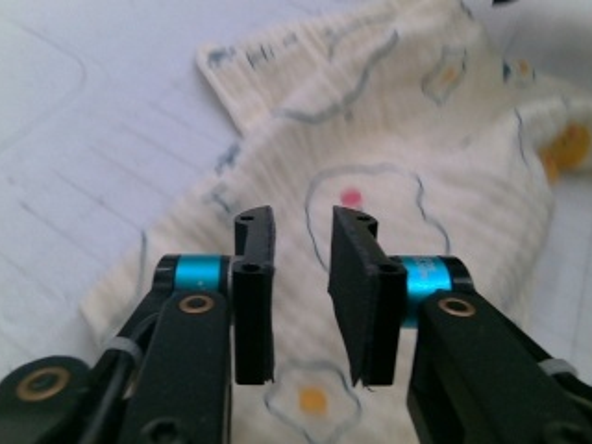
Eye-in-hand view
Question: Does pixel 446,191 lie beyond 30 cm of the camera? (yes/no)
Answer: no

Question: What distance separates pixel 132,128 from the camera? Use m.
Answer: 0.190 m

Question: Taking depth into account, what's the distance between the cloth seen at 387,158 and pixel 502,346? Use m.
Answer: 0.150 m

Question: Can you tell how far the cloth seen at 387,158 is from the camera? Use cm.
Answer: 20.4 cm

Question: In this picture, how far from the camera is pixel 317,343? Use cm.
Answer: 15.0 cm

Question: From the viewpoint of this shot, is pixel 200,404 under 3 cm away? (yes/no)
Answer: no

